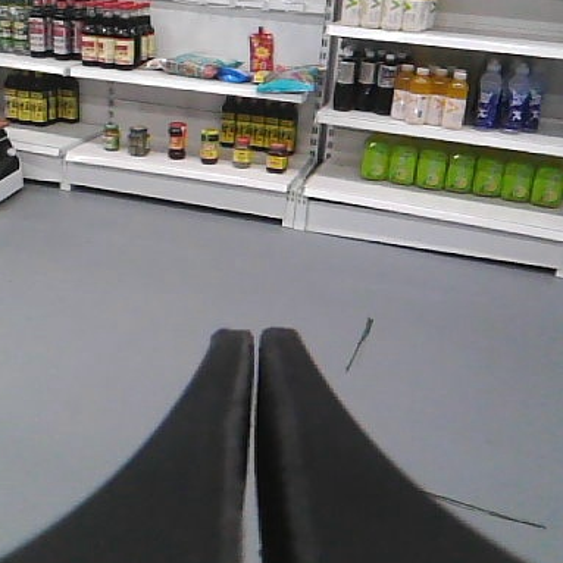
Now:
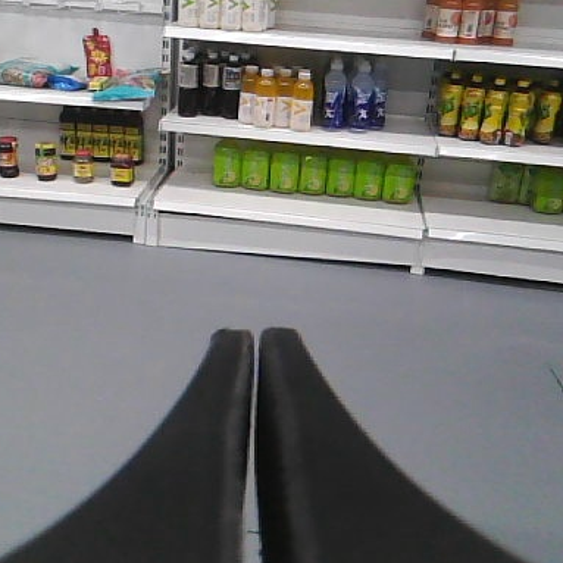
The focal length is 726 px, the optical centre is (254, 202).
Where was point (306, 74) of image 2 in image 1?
[461, 74]
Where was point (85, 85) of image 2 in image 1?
[250, 78]
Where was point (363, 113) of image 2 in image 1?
[517, 115]
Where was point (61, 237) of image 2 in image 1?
[218, 216]
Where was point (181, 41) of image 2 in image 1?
[340, 40]
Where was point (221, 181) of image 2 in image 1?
[368, 174]
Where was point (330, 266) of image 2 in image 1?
[471, 263]
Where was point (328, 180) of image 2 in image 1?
[475, 179]
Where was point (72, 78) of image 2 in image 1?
[238, 71]
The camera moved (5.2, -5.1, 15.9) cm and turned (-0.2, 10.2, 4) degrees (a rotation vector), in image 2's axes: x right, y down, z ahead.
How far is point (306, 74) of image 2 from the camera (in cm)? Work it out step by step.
Match in image 1: (461, 74)
Lens distortion: small
Without the rotation = (461, 74) rotated by (0.2, -10.2, -4) degrees = (318, 66)
Parallax in x = 318 − 306 = 12 px
Pixels from centre = 318 − 254 = 64 px
Depth = (focal length × move right − pixels from centre × move ahead) / parallax = (726 × 5.2 − 64 × 15.9) / 12 = (3775.2 − 1017.6) / 12 = 2757.6 / 12 = 229.8 cm
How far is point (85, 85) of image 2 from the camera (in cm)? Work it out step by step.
Match in image 1: (250, 78)
Lens distortion: small
Without the rotation = (250, 78) rotated by (0.2, -10.2, -4) degrees = (110, 78)
Parallax in x = 110 − 85 = 25 px
Pixels from centre = 110 − 254 = -144 px
Depth = (focal length × move right − pixels from centre × move ahead) / parallax = (726 × 5.2 − (-144) × 15.9) / 25 = (3775.2 − (-2289.6)) / 25 = 6064.8 / 25 = 242.6 cm
